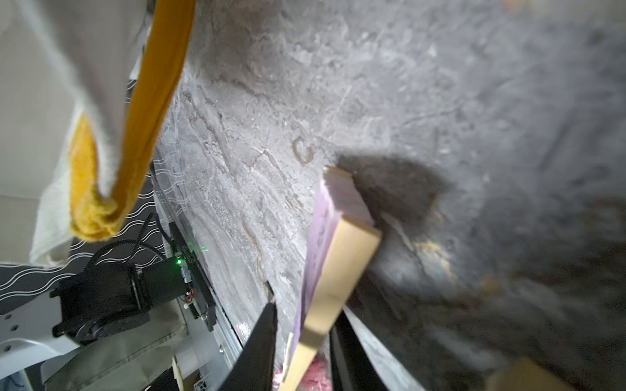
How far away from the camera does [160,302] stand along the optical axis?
13.09 inches

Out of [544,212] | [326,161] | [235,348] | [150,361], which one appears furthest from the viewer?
[150,361]

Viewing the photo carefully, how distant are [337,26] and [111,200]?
9.3 cm

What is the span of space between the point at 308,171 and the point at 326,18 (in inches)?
2.06

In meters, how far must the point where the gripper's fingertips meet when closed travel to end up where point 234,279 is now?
0.14

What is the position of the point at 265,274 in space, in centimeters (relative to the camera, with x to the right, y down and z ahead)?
(-2.8, 5.5, 15.8)

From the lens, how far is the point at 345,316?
0.272 ft

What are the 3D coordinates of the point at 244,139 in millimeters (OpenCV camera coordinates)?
(-38, -31, 137)

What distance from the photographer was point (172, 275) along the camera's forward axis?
1.114ft

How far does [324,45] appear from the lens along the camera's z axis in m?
0.08

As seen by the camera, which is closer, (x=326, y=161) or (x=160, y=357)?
(x=326, y=161)

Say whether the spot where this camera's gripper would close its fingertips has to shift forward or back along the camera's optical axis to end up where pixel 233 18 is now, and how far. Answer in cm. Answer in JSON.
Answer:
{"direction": "forward", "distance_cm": 2.2}

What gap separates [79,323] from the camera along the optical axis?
0.861 ft

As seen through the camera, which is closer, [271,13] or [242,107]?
[271,13]

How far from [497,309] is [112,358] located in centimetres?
88.0

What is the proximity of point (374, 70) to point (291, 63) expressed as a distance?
40 mm

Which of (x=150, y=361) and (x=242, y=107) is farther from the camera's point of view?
(x=150, y=361)

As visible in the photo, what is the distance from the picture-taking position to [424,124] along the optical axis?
0.192ft

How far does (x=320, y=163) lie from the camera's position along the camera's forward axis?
91 millimetres

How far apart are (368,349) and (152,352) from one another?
2.711 ft

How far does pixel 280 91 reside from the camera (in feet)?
0.33

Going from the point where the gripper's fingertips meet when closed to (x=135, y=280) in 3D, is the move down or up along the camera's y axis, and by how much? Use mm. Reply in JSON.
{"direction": "down", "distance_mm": 68}

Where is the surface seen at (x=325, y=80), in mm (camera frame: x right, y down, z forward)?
(7, -38, 80)

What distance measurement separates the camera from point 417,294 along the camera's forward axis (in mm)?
71

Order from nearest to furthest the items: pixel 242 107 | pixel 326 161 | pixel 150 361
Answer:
pixel 326 161 → pixel 242 107 → pixel 150 361

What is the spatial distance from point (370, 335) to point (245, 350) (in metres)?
0.05

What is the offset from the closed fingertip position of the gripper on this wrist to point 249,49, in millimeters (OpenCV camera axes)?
(-29, -119, 17)
